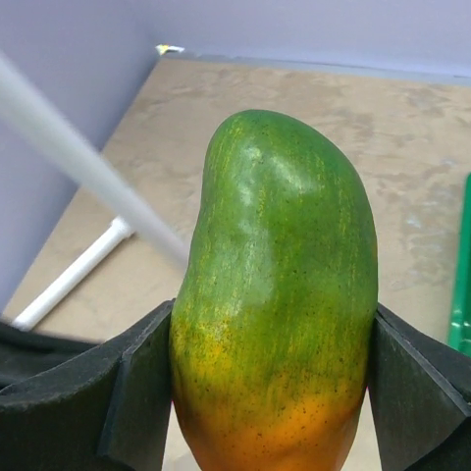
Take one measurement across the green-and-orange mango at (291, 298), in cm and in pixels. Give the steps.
Real size: about 5.7 cm
Edge pixels: (183, 283), (376, 311)
Size in the image = sqrt((376 - 183)^2 + (311 - 283)^2) = 195 px
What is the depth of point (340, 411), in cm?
11.7
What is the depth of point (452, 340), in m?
0.41
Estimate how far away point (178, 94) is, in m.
0.76
